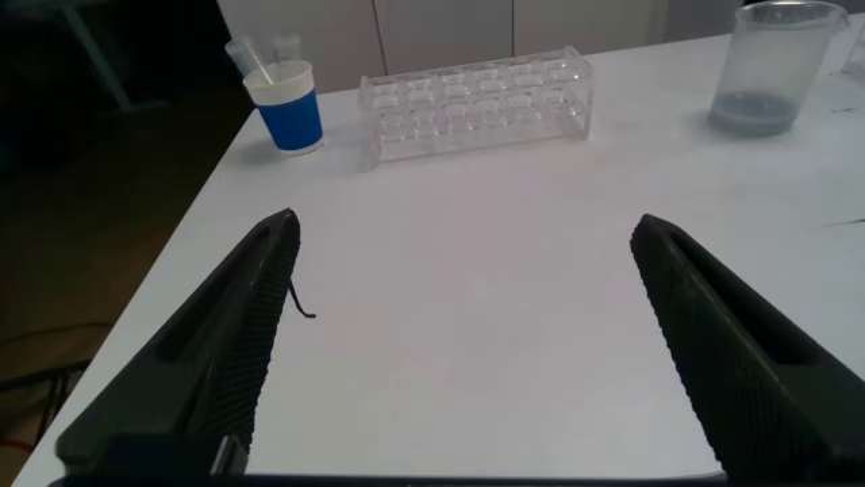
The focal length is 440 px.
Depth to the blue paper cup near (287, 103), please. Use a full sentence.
Along the camera's viewing axis, the blue paper cup near (287, 103) is 19.0in out.
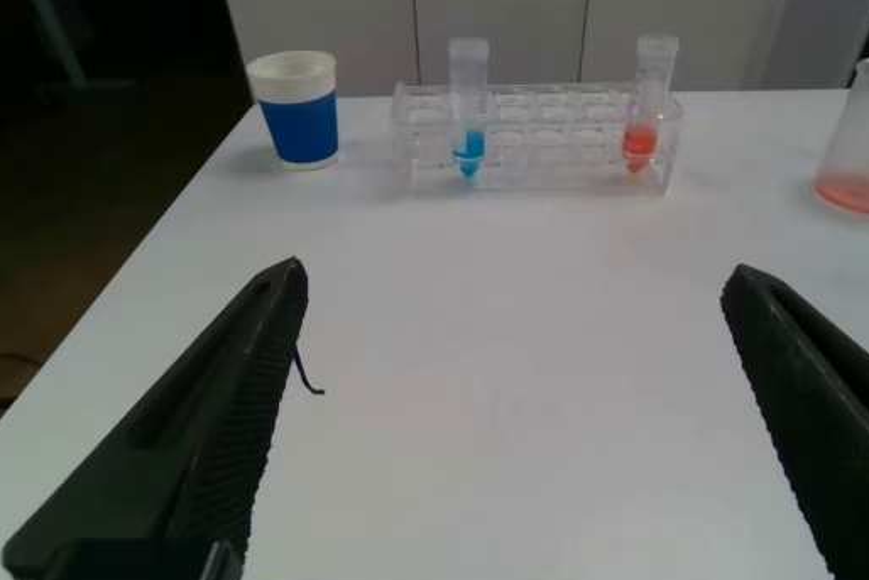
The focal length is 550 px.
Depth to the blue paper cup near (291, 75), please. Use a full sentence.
Along the camera's viewing axis, the blue paper cup near (291, 75) is 19.9in out.
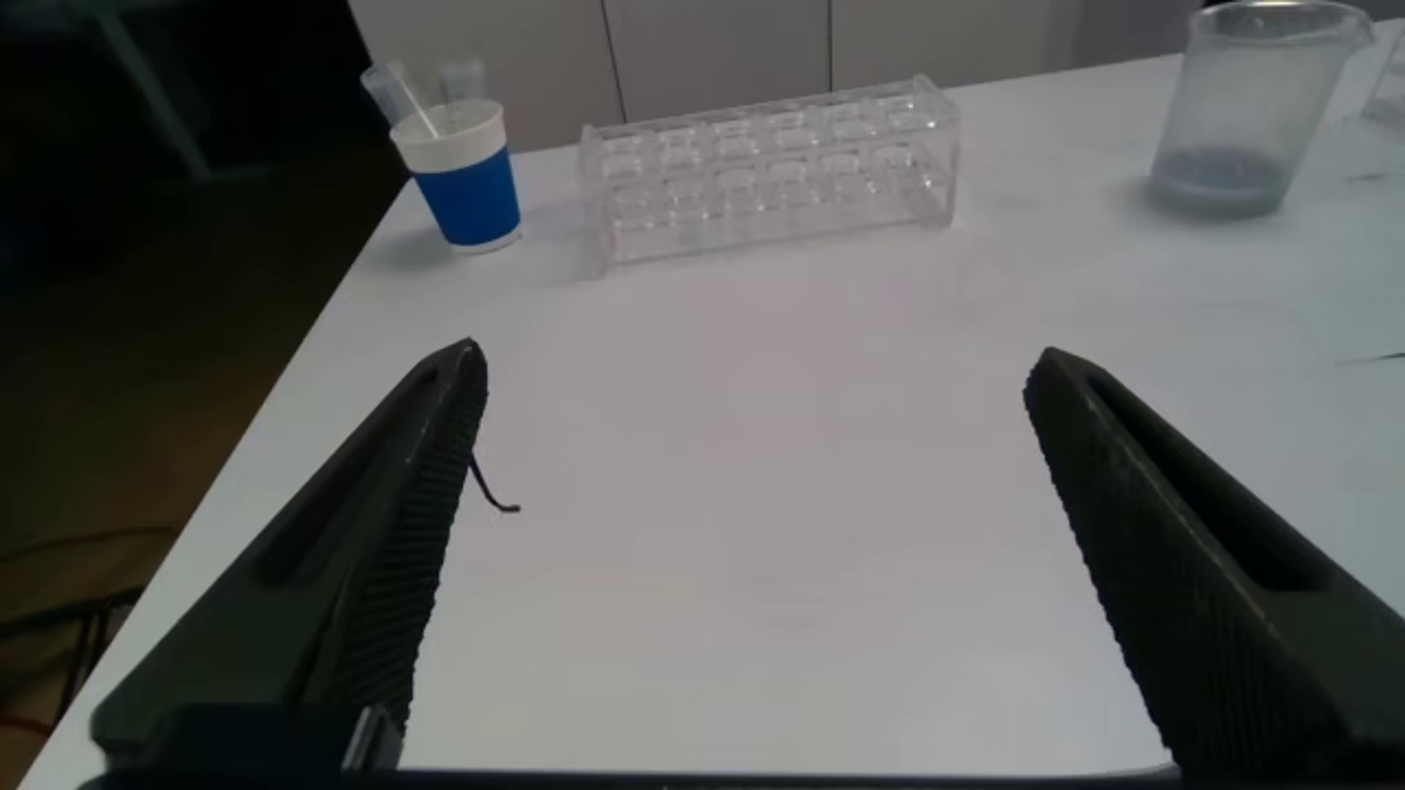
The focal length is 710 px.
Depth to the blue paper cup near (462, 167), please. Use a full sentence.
Along the camera's viewing axis, the blue paper cup near (462, 167) is 18.9in out.
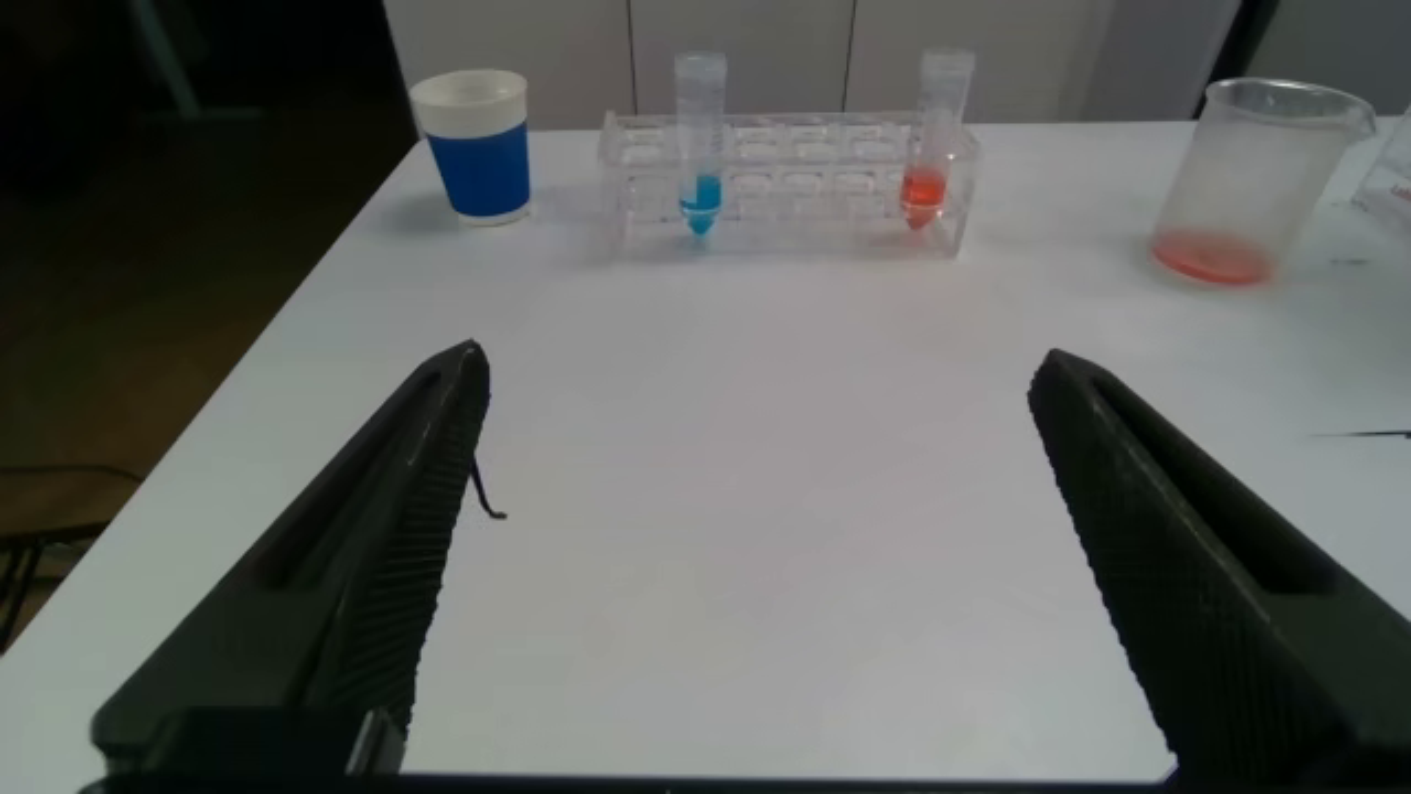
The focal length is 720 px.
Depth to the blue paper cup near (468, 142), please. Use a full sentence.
Along the camera's viewing axis, the blue paper cup near (468, 142) is 18.8in out.
